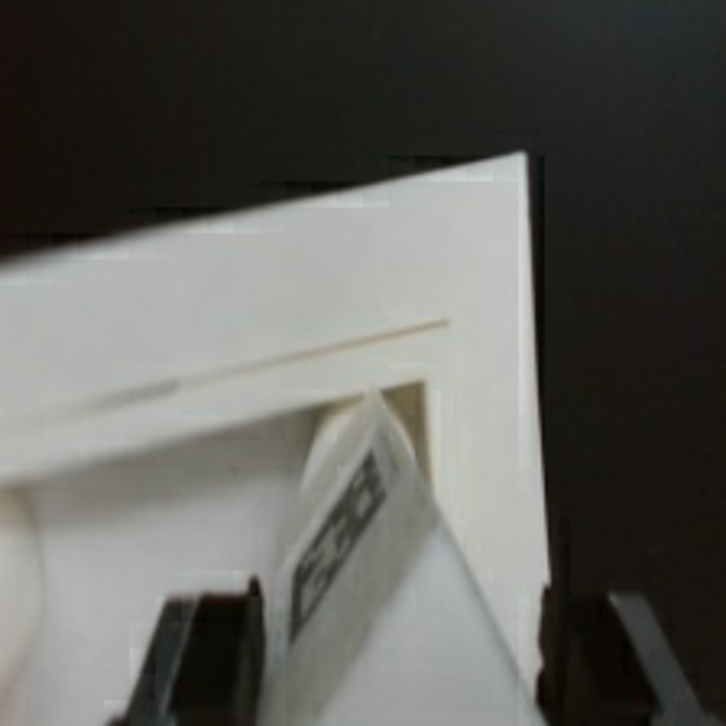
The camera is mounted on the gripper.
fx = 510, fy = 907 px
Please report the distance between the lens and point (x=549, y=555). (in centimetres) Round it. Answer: 16cm.
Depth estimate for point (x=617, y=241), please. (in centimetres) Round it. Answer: Estimated at 15cm.
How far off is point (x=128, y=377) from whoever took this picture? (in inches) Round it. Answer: It's 5in away.
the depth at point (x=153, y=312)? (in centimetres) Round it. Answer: Around 13cm.
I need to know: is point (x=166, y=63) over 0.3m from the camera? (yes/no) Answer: No
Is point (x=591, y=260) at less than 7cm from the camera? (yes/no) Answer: No
